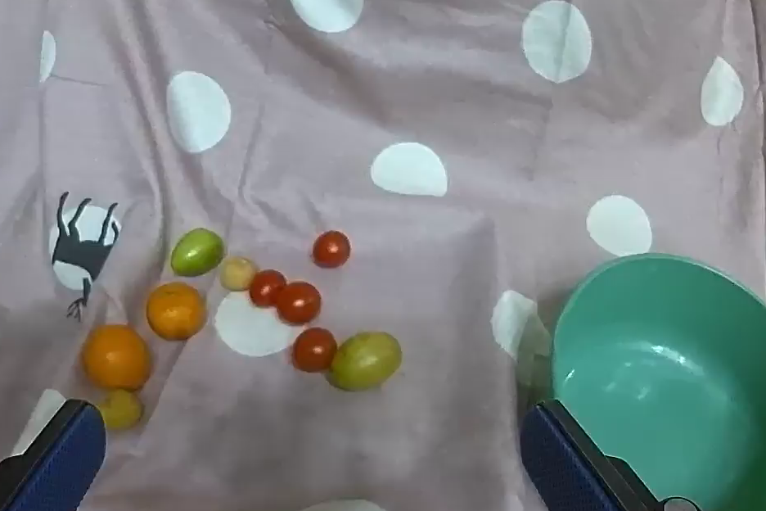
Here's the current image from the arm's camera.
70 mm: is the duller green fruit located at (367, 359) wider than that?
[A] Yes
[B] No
[B]
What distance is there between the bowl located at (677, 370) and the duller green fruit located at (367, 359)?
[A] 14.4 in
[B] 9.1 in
[B]
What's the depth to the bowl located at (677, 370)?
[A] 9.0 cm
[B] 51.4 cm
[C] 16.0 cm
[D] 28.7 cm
[D]
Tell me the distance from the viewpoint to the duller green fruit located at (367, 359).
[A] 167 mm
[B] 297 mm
[B]
